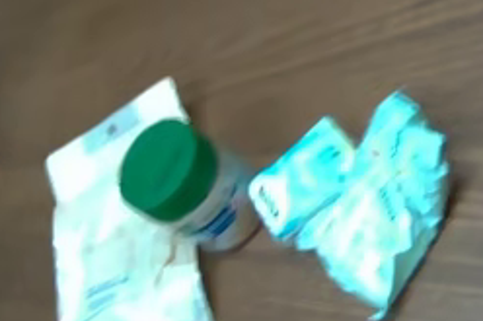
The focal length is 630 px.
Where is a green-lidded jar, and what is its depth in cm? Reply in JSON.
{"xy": [182, 178], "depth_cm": 38.8}
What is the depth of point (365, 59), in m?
0.457
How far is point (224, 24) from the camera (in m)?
0.574
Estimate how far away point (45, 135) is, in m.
0.674
